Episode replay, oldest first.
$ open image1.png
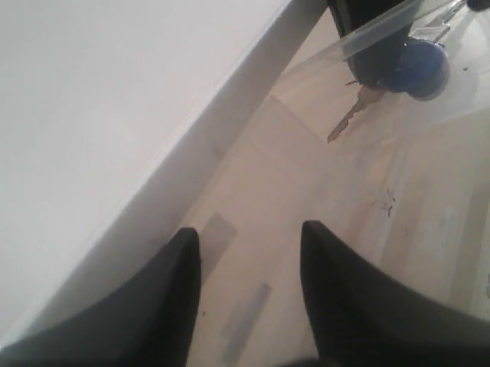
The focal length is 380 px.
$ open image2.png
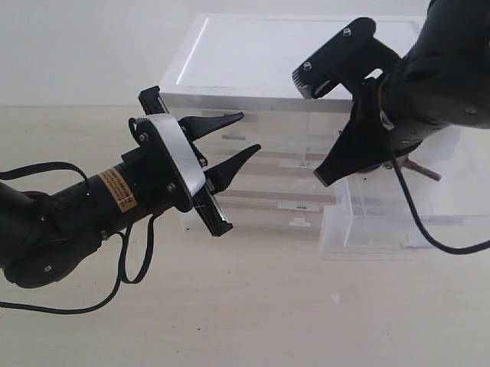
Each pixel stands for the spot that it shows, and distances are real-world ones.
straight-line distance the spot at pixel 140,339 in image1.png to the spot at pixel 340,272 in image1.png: 1.7 inches
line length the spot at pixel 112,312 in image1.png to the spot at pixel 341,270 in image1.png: 1.9 inches
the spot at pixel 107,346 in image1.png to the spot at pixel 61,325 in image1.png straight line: 0.6 inches
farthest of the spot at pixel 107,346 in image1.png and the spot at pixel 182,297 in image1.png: the spot at pixel 182,297 in image1.png
